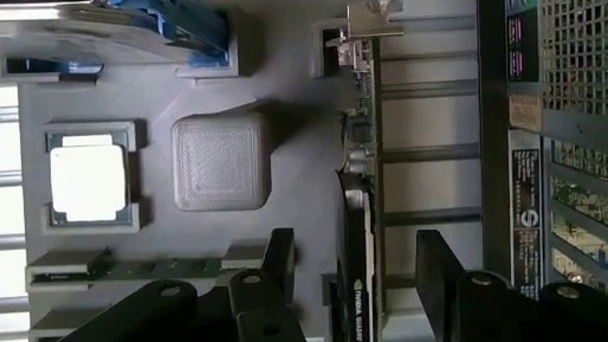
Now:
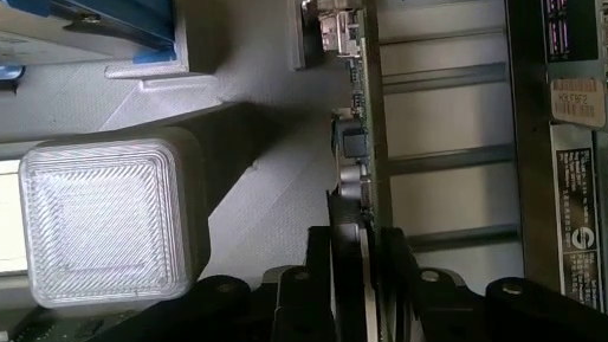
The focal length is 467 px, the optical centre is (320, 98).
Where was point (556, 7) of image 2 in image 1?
[515, 40]
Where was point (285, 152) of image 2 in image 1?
[303, 140]
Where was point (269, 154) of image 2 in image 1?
[290, 142]
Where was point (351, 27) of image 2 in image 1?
[364, 52]
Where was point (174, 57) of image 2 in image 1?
[225, 63]
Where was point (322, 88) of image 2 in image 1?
[334, 92]
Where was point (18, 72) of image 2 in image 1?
[99, 68]
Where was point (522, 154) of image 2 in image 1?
[485, 151]
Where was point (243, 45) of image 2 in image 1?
[274, 56]
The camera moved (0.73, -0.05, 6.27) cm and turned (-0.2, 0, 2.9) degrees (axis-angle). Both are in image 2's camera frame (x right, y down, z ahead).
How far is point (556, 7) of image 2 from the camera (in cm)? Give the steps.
Match in image 1: (515, 40)
Lens distortion: small
Without the rotation = (515, 40) rotated by (0.2, 0, -2.9) degrees = (512, 29)
Parallax in x = 512 - 556 = -44 px
Pixels from centre = 512 - 320 = 192 px
Depth = (focal length * move right - pixels from centre * move ahead) / parallax = (467 * 0.73 - 192 * 6.27) / (-44) = (340.91 - 1203.84) / (-44) = -862.93 / (-44) = 19.6 cm
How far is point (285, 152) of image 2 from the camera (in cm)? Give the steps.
Match in image 1: (303, 140)
Lens distortion: small
Without the rotation = (303, 140) rotated by (0.2, 0, -2.9) degrees = (305, 139)
Parallax in x = 305 - 285 = 20 px
Pixels from centre = 305 - 320 = -15 px
Depth = (focal length * move right - pixels from centre * move ahead) / parallax = (467 * 0.73 - (-15) * 6.27) / 20 = (340.91 - (-94.05)) / 20 = 434.96 / 20 = 21.7 cm
